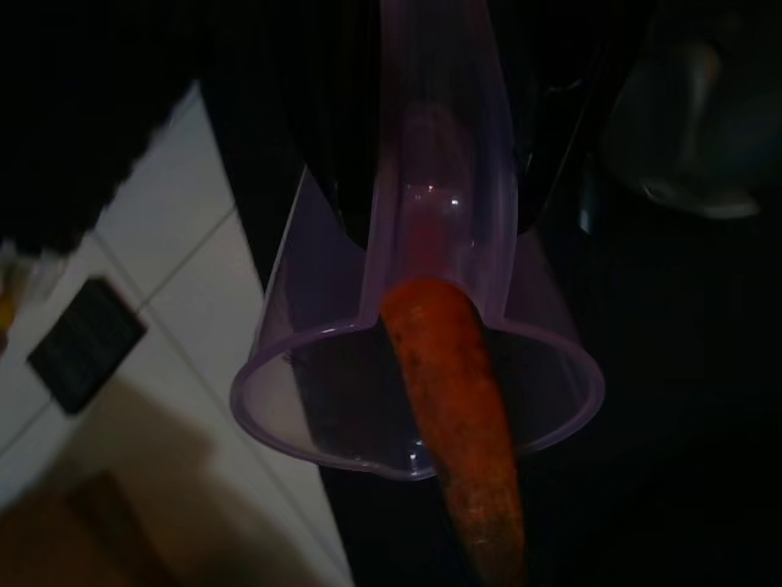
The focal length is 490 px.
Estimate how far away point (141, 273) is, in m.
0.855
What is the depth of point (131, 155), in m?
0.830
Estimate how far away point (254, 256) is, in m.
0.791
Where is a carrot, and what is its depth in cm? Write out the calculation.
Position in the image: (484, 516)
Endpoints: (426, 445), (506, 419)
Size in pixels = √((506 - 426)² + (445 - 419)²) = 84 px
True size ≈ 2.0 cm
Distance = focal length × true size / size in pixels = 490 × 2.0 / 84 = 11.7 cm
